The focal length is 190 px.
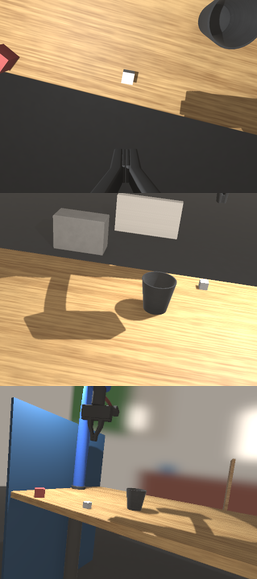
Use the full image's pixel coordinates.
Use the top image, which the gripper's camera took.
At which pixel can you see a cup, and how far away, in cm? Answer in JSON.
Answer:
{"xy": [229, 22], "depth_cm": 34.5}

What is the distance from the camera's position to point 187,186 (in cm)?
132.4

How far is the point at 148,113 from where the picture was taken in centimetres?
112.7

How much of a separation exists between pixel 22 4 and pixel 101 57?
0.556 ft

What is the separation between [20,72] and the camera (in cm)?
39.5

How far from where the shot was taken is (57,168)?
1291 mm

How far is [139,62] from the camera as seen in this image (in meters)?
0.382

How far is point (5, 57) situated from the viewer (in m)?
0.349

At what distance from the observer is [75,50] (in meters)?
0.376

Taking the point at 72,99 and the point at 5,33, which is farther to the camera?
the point at 72,99

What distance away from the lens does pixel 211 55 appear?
1.227 feet

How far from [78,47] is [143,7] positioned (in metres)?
0.145

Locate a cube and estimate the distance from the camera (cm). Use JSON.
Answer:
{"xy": [6, 58], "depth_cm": 34.8}

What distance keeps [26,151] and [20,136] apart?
0.116 meters

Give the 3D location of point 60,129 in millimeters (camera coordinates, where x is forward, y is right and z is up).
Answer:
(1179, -422, -205)

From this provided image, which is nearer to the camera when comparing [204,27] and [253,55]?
[204,27]

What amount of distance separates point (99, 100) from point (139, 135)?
1.102 ft

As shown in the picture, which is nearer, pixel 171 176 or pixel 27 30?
pixel 27 30

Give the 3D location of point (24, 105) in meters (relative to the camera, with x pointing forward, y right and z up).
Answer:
(1.124, -0.616, -0.054)

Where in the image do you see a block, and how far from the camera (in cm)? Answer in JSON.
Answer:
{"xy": [128, 77], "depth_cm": 36.9}
